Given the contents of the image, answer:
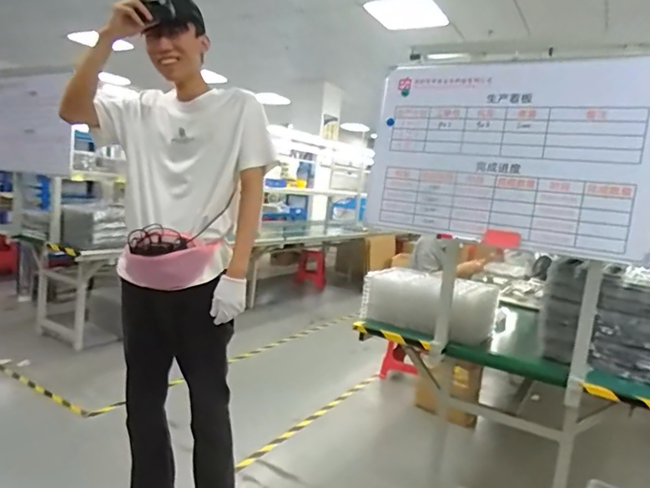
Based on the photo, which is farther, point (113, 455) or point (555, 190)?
point (113, 455)

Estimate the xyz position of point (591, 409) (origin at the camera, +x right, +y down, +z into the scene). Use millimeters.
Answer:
(920, 570, 1662)

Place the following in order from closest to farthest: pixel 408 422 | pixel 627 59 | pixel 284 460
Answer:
pixel 627 59 < pixel 284 460 < pixel 408 422

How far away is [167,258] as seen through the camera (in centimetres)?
139.9

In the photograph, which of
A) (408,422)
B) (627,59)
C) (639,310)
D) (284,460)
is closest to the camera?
(627,59)

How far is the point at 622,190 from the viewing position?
136.9cm

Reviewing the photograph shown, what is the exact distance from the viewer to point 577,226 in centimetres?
141.8

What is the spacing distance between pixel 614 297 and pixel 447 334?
21.50 inches

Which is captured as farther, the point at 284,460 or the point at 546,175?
the point at 284,460

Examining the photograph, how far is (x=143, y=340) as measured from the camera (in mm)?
1588

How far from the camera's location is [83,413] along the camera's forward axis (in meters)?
2.473

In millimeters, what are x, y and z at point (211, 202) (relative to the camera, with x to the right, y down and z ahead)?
(-342, -125, 1447)

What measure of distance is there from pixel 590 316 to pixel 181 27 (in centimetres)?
149.1

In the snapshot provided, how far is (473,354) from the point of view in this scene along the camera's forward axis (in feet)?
5.884

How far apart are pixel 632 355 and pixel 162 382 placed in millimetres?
1555

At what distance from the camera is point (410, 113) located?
1688 millimetres

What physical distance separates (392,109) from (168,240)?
902 mm

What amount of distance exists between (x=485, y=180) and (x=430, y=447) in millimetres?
1311

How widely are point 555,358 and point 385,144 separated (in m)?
0.949

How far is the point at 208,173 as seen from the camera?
143.3 centimetres

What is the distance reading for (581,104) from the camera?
4.669ft

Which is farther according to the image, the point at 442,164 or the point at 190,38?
the point at 442,164

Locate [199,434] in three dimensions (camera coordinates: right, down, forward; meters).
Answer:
(-0.410, 0.621, 1.573)
